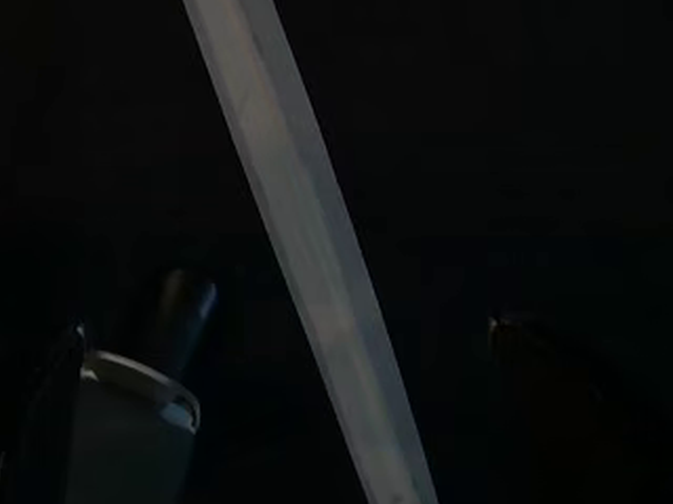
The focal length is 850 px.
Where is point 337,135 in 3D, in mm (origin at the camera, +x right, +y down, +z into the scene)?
(0, -88, 638)

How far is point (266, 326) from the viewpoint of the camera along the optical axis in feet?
2.082

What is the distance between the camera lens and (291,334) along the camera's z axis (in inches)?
25.09

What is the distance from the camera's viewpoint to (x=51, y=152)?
61.3 cm

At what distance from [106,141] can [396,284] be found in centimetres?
24.2

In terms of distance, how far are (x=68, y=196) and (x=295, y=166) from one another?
17.2cm

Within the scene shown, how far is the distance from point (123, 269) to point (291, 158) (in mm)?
151

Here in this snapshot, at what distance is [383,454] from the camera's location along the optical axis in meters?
0.646

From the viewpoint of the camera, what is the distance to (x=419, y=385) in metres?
0.651

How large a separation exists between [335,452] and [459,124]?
26.3 cm

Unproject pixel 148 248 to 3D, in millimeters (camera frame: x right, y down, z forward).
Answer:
(-141, -2, 623)

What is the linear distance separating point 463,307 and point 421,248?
0.178ft

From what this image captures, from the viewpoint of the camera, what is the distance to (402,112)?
64.5 centimetres

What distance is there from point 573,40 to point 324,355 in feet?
0.994

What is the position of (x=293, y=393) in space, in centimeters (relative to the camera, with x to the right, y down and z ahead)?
(-3.3, 10.6, 63.9)

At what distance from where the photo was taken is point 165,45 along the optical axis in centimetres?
61.8

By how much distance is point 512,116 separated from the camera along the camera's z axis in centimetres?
65.9

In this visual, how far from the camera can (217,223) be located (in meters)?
0.628
